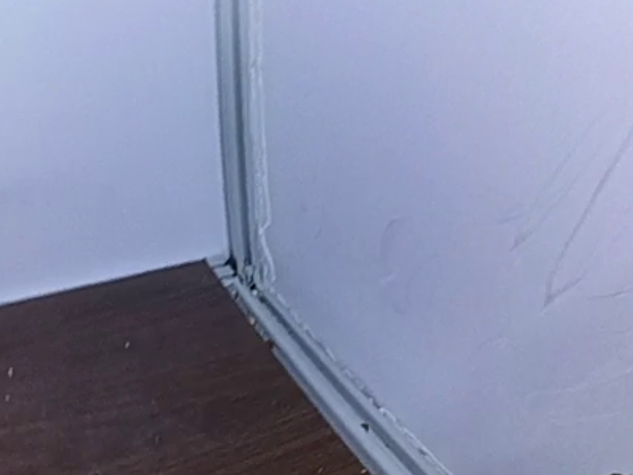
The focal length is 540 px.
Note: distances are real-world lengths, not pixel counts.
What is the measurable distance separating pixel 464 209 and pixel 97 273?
0.41m

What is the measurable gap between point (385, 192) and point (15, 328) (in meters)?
0.38

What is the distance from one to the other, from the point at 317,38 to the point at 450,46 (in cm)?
14.7

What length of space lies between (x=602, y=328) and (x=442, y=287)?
4.36 inches

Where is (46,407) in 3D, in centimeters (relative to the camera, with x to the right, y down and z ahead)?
(-20.8, 12.9, 36.3)

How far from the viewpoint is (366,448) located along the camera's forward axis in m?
0.33

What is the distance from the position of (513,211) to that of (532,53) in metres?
0.08

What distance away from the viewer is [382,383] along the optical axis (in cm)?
38.4

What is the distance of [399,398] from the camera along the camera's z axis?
0.37 metres

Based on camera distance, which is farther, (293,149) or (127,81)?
(127,81)

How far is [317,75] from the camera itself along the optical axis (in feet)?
1.30

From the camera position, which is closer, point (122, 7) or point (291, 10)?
point (291, 10)

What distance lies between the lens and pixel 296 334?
47.6 cm

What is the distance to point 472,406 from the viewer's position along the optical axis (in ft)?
0.97

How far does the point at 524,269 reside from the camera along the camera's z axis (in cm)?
25.2

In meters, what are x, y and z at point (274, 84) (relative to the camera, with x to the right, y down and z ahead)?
(-0.038, -0.135, 0.461)

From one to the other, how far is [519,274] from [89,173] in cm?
42.4

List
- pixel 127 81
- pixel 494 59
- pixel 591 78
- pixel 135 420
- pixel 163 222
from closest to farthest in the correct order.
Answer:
1. pixel 591 78
2. pixel 494 59
3. pixel 135 420
4. pixel 127 81
5. pixel 163 222

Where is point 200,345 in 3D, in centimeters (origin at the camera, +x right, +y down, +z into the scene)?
(-9.9, 9.2, 44.3)

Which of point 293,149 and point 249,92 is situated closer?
point 293,149

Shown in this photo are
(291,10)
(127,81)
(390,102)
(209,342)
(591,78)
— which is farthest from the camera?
(127,81)

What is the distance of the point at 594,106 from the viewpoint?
197mm

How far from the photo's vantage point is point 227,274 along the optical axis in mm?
570
